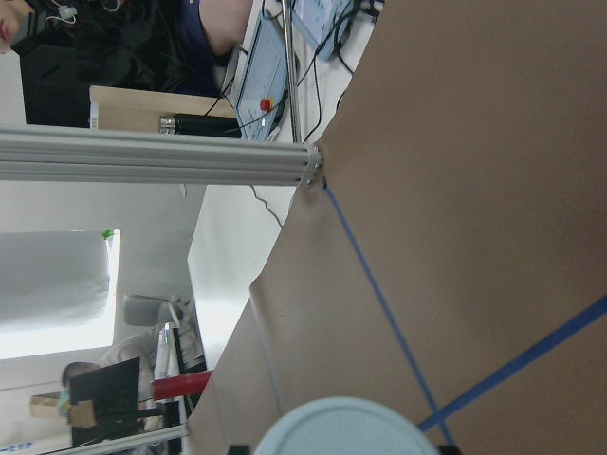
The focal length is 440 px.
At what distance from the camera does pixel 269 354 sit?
859 mm

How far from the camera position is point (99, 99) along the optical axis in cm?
117.1

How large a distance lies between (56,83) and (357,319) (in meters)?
0.977

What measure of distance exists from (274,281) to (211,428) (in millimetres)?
650

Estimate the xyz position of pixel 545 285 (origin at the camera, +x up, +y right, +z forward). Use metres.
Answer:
(-0.048, 0.195, 0.355)

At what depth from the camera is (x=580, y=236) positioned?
33.0cm

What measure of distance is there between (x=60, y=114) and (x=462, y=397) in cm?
115.8

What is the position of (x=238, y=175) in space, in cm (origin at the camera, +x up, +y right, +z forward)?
(7.1, -9.3, 61.7)

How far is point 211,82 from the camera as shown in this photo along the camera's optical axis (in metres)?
1.536

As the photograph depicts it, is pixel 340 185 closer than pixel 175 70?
Yes

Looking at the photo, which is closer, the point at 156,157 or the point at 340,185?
the point at 156,157

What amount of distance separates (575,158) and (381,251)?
0.828 ft

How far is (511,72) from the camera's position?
14.83 inches

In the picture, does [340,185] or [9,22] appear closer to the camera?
[340,185]

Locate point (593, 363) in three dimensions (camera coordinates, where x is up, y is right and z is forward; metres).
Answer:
(-0.102, 0.214, 0.323)

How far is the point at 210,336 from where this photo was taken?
1.607 metres

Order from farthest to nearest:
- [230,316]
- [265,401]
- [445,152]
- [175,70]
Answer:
[175,70], [230,316], [265,401], [445,152]

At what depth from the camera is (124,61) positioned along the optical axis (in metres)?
1.452

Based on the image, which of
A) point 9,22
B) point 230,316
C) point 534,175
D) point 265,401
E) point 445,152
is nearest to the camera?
point 534,175

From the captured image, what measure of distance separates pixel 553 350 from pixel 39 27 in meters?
1.186

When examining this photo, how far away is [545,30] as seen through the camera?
1.142ft

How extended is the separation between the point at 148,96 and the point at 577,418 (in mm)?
1241

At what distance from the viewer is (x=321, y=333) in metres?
0.683
